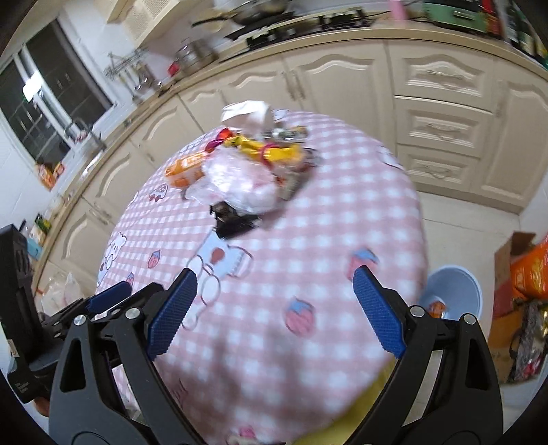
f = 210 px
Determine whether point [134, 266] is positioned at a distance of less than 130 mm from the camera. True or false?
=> false
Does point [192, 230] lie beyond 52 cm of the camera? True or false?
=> false
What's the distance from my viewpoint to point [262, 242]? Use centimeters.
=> about 22 cm
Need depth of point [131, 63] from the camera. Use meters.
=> about 1.14 m
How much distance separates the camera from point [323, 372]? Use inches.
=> about 5 in
